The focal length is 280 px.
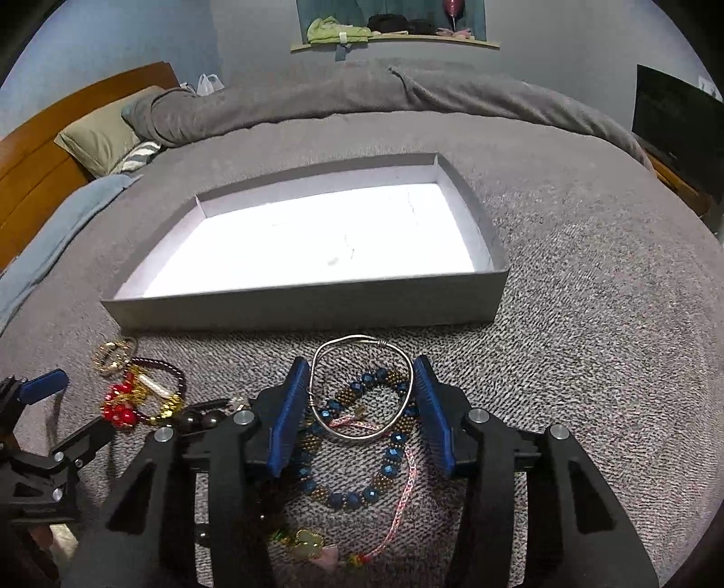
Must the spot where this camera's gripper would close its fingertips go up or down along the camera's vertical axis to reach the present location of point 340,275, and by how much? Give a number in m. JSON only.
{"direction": "up", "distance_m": 0.051}

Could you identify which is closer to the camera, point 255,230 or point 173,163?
point 255,230

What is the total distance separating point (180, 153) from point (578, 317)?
3.314 ft

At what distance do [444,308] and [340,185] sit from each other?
7.76 inches

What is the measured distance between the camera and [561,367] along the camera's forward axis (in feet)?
0.36

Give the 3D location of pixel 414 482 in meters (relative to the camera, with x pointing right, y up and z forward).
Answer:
(0.023, -0.075, 0.093)

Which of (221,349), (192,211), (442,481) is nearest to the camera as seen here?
(442,481)

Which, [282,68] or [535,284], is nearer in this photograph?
[535,284]

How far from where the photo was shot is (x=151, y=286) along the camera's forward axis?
0.713ft

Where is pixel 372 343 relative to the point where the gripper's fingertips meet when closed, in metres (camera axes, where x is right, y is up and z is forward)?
(0.006, 0.012, 0.014)

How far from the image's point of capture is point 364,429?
11.3 cm

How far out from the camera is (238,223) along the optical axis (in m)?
0.27

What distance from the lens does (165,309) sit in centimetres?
14.8

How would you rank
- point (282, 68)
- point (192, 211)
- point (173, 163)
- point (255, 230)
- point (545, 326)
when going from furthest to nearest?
point (282, 68), point (173, 163), point (192, 211), point (255, 230), point (545, 326)

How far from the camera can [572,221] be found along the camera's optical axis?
20.1 cm

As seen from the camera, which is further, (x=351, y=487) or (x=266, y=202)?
(x=266, y=202)

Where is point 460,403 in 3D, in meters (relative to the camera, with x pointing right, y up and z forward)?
(0.034, -0.035, 0.084)

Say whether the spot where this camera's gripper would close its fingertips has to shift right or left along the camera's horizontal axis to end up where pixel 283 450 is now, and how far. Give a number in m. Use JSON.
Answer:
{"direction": "left", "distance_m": 0.023}

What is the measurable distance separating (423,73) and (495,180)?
537 mm

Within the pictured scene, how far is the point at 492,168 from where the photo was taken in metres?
0.30

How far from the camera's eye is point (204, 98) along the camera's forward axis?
32.79 inches

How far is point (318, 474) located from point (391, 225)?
0.18 metres

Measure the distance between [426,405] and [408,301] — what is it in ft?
0.18

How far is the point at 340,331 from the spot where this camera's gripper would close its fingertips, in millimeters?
30

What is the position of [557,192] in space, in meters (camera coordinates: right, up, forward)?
(0.231, 0.122, 0.247)

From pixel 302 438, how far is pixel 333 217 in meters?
0.19

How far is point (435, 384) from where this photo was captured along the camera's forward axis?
95 mm
